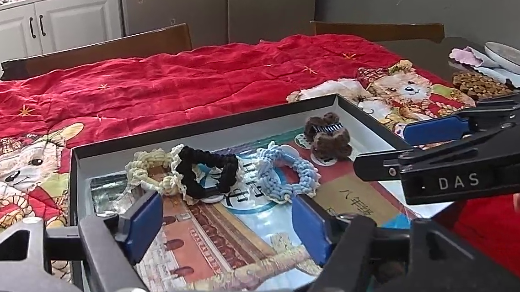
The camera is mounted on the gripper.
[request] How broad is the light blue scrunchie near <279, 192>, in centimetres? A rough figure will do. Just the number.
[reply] 6
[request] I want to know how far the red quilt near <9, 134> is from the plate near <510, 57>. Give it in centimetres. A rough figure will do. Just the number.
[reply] 106
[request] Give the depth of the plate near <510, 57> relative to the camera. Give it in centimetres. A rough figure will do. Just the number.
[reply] 64
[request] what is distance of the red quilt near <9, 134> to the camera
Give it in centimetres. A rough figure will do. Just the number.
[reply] 40
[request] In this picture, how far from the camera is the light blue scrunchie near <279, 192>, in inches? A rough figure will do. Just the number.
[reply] 12
